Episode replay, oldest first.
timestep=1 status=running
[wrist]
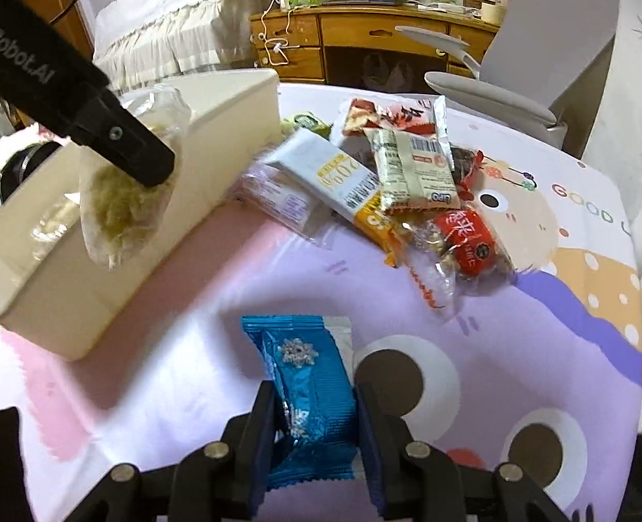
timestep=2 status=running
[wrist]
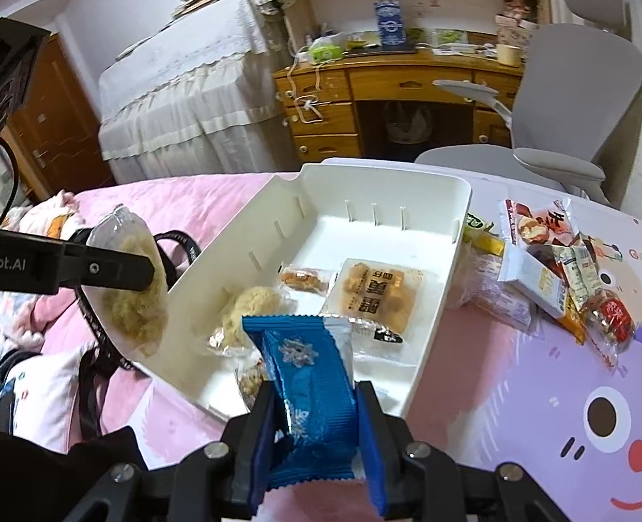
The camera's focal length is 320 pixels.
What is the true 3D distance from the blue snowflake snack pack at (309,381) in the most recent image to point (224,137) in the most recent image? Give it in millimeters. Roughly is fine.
1605

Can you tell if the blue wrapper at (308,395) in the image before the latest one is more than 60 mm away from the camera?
Yes

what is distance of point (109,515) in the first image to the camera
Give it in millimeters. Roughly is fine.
40

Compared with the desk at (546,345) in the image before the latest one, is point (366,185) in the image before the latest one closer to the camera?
No

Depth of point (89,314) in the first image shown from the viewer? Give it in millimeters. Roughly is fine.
183

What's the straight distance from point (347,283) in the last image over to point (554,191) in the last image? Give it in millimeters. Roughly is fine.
408

